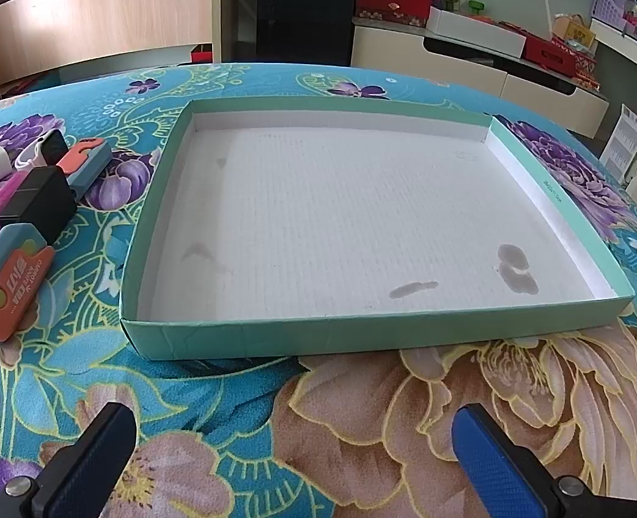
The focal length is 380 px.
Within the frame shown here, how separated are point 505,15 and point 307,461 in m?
2.008

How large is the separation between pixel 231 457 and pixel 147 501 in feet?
0.130

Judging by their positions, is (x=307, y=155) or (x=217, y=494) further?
(x=307, y=155)

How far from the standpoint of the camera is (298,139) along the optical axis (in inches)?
11.92

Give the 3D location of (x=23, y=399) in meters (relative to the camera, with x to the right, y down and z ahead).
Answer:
(-0.139, 0.063, 0.127)

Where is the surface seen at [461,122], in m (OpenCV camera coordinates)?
(0.141, -0.136, 0.333)

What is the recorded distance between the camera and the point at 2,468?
0.332 feet

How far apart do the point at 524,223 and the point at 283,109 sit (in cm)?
21.8

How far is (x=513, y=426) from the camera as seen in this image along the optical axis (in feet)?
0.474

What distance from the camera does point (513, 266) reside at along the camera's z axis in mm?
220

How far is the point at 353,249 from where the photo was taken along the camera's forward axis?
215 mm

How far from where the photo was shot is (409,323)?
154 millimetres

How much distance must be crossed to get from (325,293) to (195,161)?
0.155 meters

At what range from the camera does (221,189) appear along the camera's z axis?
24.6cm

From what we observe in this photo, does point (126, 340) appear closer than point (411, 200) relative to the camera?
Yes

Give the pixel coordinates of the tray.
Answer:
(231, 334)

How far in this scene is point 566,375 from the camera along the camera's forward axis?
165 millimetres

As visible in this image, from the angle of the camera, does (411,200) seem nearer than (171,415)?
No

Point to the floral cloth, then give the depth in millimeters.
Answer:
(354,490), 124 millimeters
